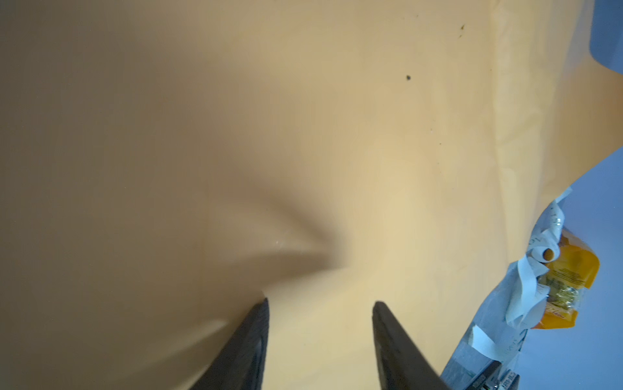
- Pulling the cream lettered ribbon at 529,280 toward the side edge of the photo it's closest to: right or left?
- Right
- To keep clear of the cream lettered ribbon at 529,280, which way should the gripper head, left or right, from the camera's view?
- Left
